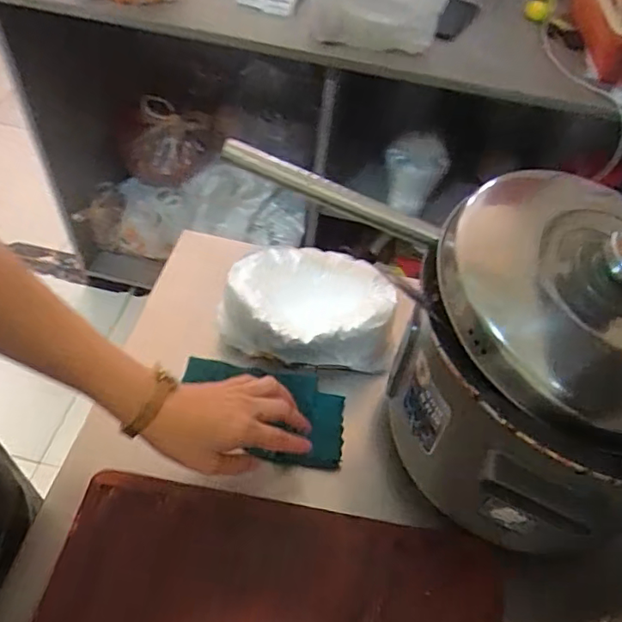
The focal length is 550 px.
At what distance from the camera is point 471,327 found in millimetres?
369

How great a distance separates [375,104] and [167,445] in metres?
0.951

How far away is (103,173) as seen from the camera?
5.125 ft

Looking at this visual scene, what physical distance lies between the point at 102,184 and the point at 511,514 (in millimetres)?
1455

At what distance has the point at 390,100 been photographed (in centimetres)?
115.8

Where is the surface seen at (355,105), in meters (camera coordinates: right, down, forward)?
(0.097, -0.450, 1.201)

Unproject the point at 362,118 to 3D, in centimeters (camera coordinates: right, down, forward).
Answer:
(11.7, -43.9, 125.4)

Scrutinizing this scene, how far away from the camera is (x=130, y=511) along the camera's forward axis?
0.498 m

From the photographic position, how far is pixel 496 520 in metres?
0.452

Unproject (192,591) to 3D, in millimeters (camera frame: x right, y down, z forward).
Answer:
(-102, 239, 468)

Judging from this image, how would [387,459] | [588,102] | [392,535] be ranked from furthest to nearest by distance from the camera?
[588,102] → [387,459] → [392,535]

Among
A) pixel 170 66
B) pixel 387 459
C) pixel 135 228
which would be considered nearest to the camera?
pixel 387 459

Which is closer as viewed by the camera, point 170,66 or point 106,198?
point 170,66

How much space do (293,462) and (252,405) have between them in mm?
124

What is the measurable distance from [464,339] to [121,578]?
0.352m

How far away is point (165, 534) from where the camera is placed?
0.491 metres

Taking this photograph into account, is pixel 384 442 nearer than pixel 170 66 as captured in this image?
Yes

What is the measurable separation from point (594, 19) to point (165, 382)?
109.2 centimetres

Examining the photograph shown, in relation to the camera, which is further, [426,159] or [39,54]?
[39,54]

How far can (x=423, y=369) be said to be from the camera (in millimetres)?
446

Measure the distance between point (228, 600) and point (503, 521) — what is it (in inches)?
9.39

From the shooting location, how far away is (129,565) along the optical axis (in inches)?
18.75

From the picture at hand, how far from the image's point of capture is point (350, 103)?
1204 mm
